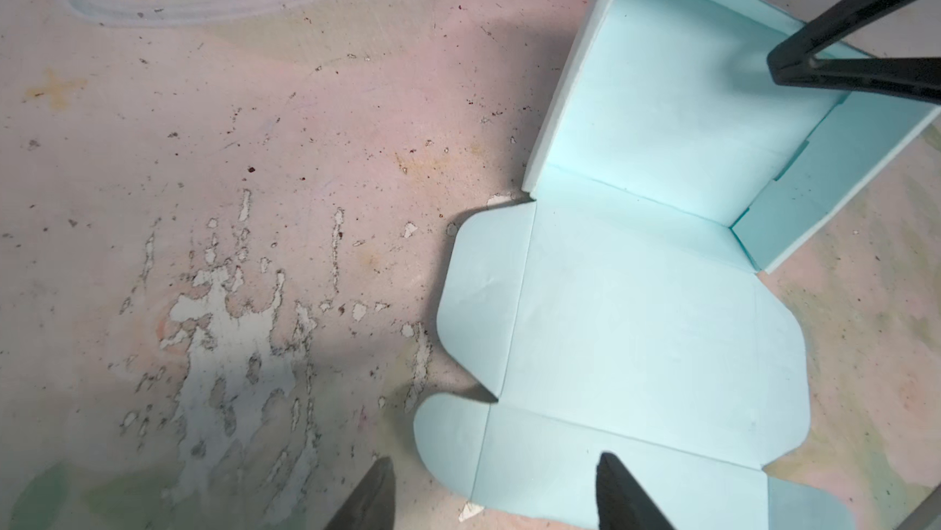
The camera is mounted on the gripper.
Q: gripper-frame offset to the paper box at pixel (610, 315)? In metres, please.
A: 0.066 to the right, 0.028 down, 0.104 forward
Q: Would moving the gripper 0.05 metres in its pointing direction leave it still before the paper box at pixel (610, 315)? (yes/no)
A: yes
